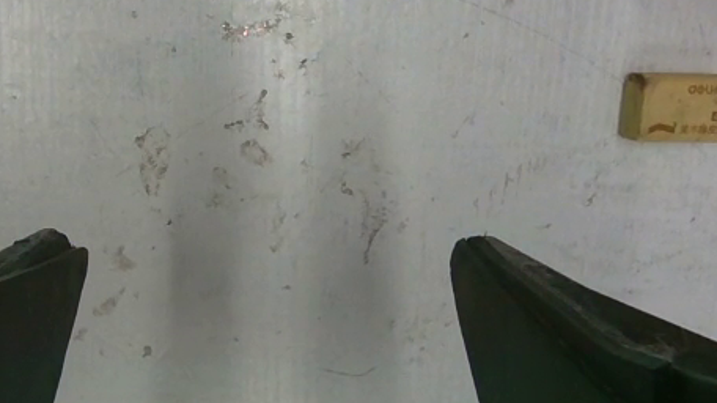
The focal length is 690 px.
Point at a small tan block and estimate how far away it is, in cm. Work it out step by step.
Location: (678, 106)
Edges: (677, 140), (679, 74)
Span in the image = √((679 - 677)² + (140 - 74)²) = 66 px
True span ≈ 2.1 cm
Distance from the camera = focal length · true span / span in the image = 690 · 2.1 / 66 = 22.0 cm
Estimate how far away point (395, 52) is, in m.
0.218
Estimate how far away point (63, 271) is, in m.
0.139
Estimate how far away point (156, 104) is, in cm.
21.4
